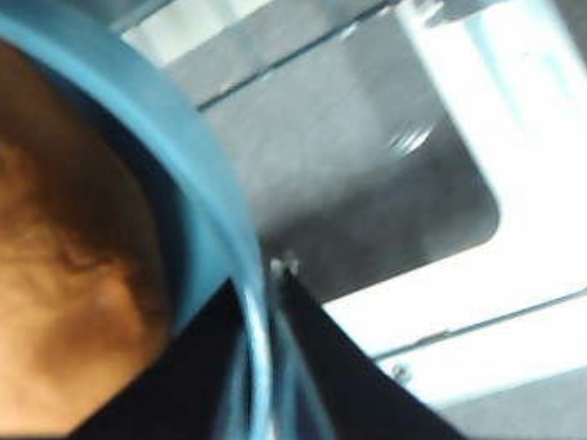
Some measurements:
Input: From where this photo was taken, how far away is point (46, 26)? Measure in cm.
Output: About 9.9cm
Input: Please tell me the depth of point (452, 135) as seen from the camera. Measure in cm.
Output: About 25.1cm
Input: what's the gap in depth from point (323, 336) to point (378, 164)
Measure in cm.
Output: About 15.7cm
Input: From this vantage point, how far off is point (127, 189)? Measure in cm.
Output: About 13.3cm
